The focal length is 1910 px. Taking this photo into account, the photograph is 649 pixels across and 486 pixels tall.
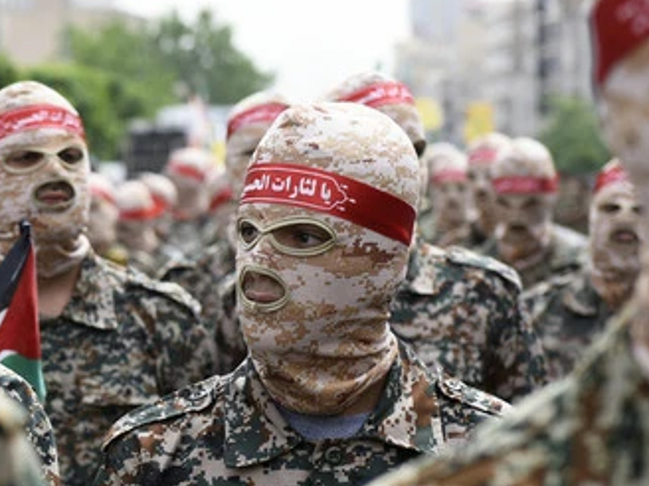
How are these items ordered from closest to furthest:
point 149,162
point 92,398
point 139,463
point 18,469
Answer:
point 18,469, point 139,463, point 92,398, point 149,162

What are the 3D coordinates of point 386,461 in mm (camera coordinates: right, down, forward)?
(179, 632, 5573)

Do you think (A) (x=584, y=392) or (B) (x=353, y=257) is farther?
(B) (x=353, y=257)

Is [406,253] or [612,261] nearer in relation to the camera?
[406,253]

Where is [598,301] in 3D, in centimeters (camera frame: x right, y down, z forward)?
(152, 32, 1082)

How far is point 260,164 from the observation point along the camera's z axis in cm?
588

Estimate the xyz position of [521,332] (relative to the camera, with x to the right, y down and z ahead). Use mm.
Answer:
(855, 392, 8441)

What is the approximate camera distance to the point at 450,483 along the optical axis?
3.29 m

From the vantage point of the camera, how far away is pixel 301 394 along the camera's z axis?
557 cm

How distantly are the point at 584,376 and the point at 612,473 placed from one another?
0.19 m

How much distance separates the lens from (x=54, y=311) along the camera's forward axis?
338 inches

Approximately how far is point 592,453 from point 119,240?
700 inches

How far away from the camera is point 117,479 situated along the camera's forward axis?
5.42 meters

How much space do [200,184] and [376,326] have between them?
750 inches

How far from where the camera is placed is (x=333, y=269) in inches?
222

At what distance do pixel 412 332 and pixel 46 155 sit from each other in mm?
2014

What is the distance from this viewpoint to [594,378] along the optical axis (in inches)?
130

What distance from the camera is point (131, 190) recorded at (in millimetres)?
20892

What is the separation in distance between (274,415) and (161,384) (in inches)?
116

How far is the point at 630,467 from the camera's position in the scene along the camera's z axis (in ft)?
10.5

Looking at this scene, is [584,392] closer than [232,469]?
Yes

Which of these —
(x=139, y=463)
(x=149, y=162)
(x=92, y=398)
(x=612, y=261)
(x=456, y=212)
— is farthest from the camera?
(x=149, y=162)

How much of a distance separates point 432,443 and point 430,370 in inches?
14.1
